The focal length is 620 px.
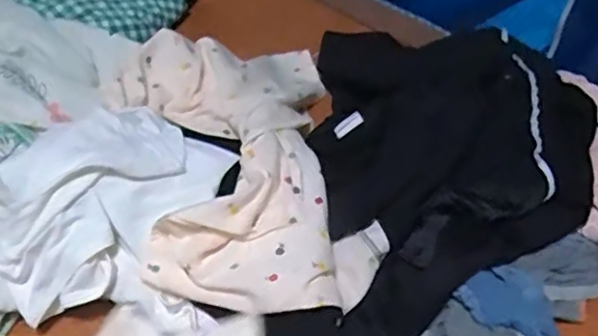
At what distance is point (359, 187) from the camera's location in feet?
2.318

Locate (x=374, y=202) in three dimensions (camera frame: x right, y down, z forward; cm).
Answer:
(8.4, 3.8, 69.1)

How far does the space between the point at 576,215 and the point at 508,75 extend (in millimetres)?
195

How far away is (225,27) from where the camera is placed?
1.107 m

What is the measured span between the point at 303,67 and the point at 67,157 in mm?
446

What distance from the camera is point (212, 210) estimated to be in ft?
2.104

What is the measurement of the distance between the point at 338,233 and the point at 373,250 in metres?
0.043

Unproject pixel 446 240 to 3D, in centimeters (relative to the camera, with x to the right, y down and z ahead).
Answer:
(16.6, 8.2, 69.9)

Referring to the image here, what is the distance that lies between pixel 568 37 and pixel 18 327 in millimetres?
1055

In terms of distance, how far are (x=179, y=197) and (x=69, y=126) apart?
0.145 meters

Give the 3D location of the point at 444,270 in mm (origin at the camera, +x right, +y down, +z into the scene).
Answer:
(163, 115, 698)

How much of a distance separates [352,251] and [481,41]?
1.347ft

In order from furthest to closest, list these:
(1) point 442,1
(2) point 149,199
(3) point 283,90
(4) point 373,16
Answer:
(1) point 442,1 > (4) point 373,16 > (3) point 283,90 > (2) point 149,199

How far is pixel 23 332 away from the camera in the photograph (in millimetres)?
664

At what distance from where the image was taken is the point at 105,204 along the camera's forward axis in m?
0.661

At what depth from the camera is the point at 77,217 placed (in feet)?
2.130

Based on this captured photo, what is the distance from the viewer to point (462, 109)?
2.477 feet

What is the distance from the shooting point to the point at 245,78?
862 millimetres

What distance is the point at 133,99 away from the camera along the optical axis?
31.99 inches

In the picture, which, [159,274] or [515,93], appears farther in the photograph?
[515,93]

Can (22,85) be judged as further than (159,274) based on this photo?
Yes

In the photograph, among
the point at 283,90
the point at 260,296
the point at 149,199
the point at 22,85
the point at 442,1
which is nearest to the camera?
the point at 260,296

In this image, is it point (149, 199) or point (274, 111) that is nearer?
point (149, 199)
